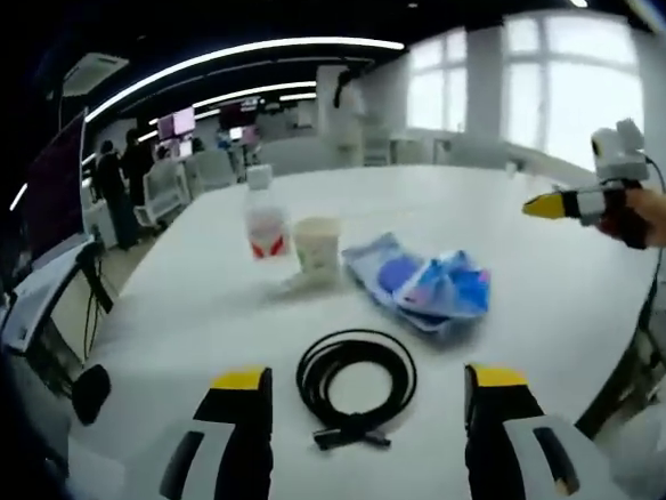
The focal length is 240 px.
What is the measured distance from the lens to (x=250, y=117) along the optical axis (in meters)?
2.879

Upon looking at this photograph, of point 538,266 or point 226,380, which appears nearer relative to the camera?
point 226,380

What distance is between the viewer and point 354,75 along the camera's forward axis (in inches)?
191.87

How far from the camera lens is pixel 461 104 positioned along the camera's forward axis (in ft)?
8.381

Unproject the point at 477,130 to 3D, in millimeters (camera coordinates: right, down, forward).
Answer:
(1769, -1568, 2415)

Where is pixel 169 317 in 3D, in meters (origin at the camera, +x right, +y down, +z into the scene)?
(-0.262, 0.099, 0.308)

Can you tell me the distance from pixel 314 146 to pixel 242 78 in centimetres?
485.7

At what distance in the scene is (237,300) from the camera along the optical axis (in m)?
0.337

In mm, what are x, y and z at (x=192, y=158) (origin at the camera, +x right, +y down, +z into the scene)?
(-2066, -1340, 2903)

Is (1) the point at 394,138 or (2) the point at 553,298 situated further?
(1) the point at 394,138

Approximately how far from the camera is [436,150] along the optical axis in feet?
9.681

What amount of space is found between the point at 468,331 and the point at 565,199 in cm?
19.3

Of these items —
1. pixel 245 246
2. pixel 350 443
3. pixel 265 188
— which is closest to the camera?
pixel 350 443

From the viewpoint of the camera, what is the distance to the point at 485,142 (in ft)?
7.404

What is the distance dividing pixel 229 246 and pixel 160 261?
7.59 inches

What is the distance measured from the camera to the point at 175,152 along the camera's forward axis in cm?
283.2

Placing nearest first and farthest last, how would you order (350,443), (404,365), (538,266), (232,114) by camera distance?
(350,443) < (404,365) < (538,266) < (232,114)

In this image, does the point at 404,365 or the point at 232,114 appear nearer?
the point at 404,365

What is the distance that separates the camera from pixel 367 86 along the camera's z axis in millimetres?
4893

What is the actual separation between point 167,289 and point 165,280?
0.039 meters

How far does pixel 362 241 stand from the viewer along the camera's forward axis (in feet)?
1.525

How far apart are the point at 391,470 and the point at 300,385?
113 millimetres

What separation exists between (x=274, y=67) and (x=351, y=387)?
610.4 cm
